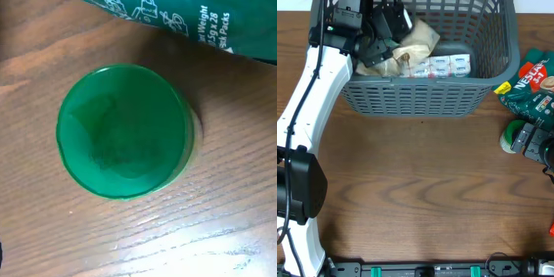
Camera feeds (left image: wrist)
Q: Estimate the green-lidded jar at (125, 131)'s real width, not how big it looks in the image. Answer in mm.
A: My estimate is 66 millimetres.
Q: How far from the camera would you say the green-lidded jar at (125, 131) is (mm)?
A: 150 millimetres, roughly.
